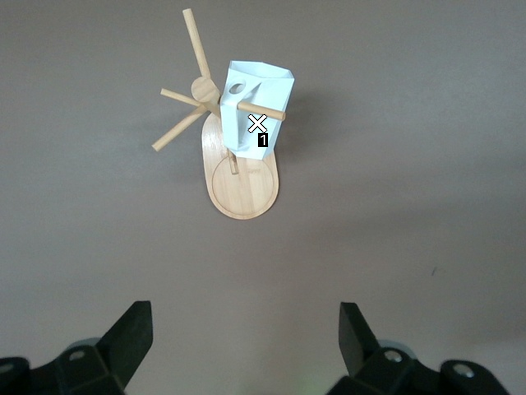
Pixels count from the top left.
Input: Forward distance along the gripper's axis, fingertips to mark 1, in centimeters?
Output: 22.3 centimetres
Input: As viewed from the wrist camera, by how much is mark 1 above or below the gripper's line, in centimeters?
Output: 13.4 centimetres up
